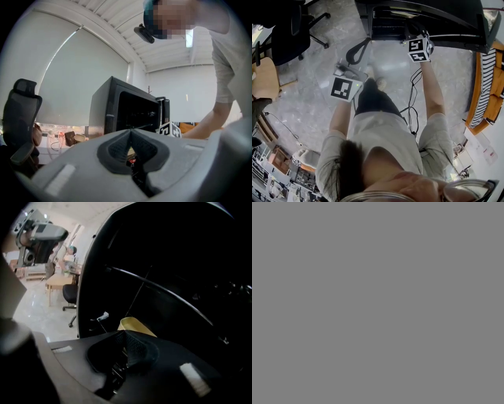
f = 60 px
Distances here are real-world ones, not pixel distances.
| point (78,328) to point (78,306) dist | 94 mm |
| greater camera distance (point (78,328), point (83,274)) | point (78,328) |
| distance from camera to point (78,306) | 146 mm |
